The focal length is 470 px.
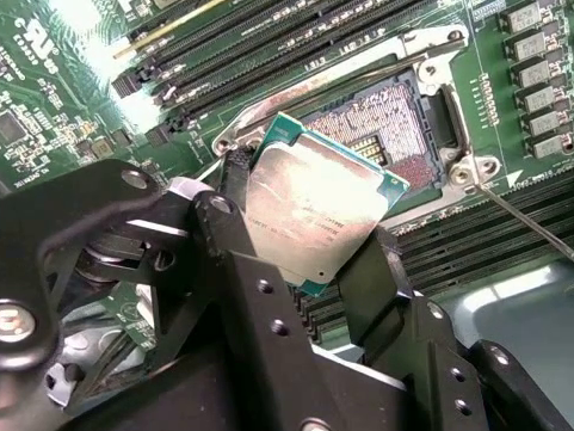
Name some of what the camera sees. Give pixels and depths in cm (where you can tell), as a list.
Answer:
- cpu (312, 205): 14.7 cm
- thin wire lever (548, 235)
- green motherboard (48, 24): 16.6 cm

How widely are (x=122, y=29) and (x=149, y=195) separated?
0.091 m

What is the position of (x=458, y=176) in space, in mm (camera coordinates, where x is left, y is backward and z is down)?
(-70, -195, -16)

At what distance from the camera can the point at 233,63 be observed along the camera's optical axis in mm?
172

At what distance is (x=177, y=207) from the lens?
4.72 inches

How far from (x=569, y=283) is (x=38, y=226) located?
8.79 inches

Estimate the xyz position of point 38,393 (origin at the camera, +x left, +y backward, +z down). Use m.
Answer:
(0.035, -0.064, 0.025)

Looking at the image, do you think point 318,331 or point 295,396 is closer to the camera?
point 295,396

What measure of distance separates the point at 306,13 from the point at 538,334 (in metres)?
0.162

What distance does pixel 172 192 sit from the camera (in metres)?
0.123

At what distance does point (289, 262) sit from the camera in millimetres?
156

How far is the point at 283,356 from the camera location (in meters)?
0.074

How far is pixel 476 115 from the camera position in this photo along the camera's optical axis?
0.615 ft

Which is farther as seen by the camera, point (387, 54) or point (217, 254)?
point (387, 54)

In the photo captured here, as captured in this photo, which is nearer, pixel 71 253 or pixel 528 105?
pixel 71 253

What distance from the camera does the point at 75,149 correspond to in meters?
0.190

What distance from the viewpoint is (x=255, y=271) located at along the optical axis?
91 mm

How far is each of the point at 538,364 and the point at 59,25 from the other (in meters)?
0.225
